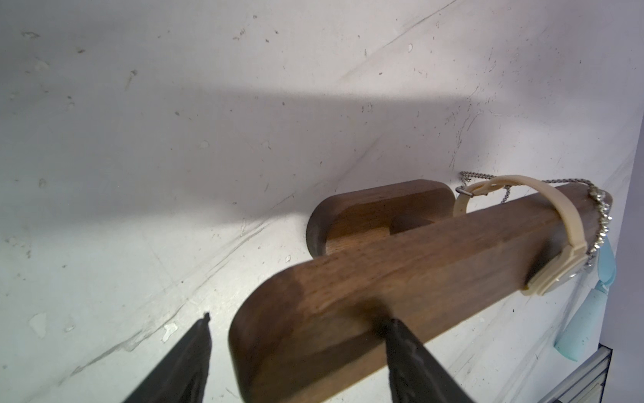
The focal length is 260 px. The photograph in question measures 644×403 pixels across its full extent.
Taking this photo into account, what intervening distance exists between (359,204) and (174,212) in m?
0.11

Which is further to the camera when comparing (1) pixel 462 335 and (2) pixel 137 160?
(1) pixel 462 335

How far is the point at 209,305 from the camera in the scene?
0.491ft

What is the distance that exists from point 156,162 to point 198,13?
72 millimetres

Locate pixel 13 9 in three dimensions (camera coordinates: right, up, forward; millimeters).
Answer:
(-121, 70, 87)

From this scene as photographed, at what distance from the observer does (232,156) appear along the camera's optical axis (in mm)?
140

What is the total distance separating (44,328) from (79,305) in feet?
0.05

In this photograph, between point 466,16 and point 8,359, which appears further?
point 466,16

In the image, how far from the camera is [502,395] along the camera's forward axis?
369 mm

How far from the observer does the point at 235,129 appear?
0.452 feet

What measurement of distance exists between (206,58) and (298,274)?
11.1cm

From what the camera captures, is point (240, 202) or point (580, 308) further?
point (580, 308)

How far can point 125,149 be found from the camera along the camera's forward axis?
0.11m

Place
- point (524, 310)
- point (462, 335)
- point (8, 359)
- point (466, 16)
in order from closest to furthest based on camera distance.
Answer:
point (8, 359)
point (466, 16)
point (462, 335)
point (524, 310)

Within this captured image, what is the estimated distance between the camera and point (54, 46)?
0.313 ft

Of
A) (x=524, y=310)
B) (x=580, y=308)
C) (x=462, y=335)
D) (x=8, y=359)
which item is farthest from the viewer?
(x=580, y=308)

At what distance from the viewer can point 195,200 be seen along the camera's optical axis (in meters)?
0.14

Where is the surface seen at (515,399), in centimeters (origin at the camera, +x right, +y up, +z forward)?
(26.3, -25.3, 39.2)

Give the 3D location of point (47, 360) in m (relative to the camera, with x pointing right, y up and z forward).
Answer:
(-0.130, -0.070, 0.115)

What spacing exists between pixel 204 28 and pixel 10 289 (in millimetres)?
141

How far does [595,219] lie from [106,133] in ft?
0.90

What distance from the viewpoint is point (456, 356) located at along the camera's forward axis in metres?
0.30

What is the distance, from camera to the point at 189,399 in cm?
8.0
